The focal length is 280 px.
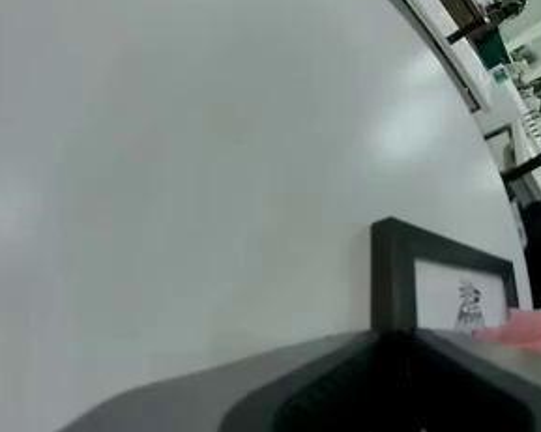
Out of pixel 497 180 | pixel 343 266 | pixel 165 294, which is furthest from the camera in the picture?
pixel 497 180

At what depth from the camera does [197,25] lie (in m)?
0.117

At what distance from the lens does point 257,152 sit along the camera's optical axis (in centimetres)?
11.6

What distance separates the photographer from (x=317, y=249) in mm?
116

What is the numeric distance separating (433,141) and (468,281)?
4.37 inches

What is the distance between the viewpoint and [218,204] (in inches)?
4.11

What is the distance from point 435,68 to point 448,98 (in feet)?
0.122

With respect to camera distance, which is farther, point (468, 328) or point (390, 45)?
point (390, 45)

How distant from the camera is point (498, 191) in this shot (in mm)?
237

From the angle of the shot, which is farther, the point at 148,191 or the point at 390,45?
the point at 390,45

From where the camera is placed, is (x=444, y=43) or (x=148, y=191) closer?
(x=148, y=191)

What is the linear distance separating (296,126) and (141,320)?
0.096 metres

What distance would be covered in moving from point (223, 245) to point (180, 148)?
37 mm

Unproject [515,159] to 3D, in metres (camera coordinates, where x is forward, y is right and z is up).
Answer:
(1.038, 1.211, 0.284)

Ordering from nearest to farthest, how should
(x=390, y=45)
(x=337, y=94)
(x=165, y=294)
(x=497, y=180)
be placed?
(x=165, y=294), (x=337, y=94), (x=390, y=45), (x=497, y=180)

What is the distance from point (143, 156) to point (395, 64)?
0.193 meters

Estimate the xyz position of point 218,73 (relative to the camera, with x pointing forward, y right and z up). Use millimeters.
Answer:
(116, -25, 58)

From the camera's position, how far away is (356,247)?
12.5cm

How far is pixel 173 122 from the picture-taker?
104 millimetres

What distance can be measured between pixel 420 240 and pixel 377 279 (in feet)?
0.107

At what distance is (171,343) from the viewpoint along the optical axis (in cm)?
8.8

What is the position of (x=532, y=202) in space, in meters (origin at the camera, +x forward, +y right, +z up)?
(0.847, 1.090, 0.039)

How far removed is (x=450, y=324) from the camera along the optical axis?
126 mm
